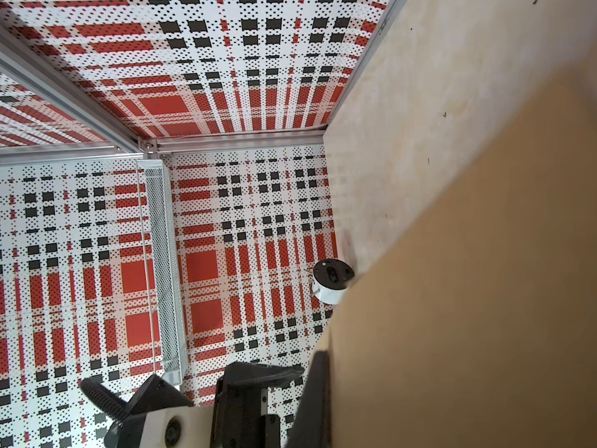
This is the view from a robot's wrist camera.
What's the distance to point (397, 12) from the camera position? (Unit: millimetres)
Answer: 308 millimetres.
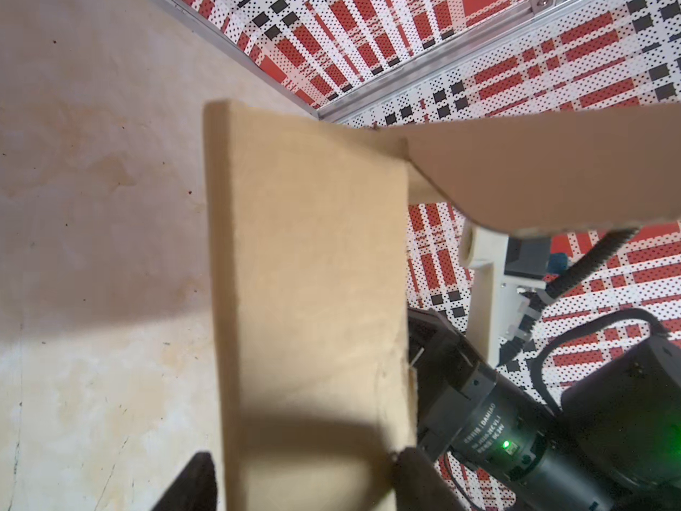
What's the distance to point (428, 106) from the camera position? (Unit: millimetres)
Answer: 766 millimetres.
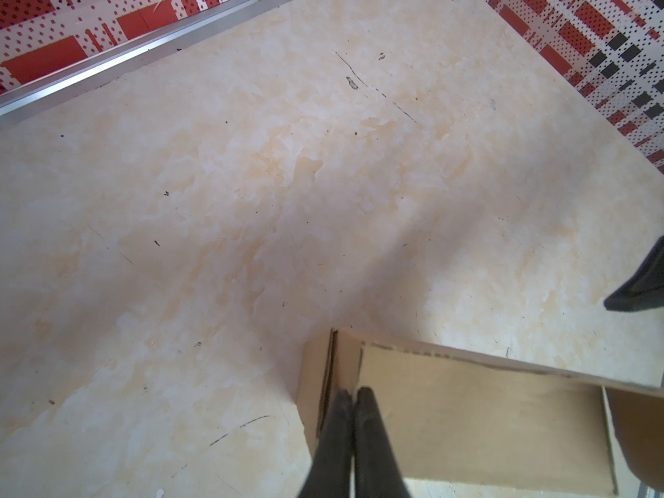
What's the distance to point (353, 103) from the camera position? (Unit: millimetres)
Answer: 369 millimetres.
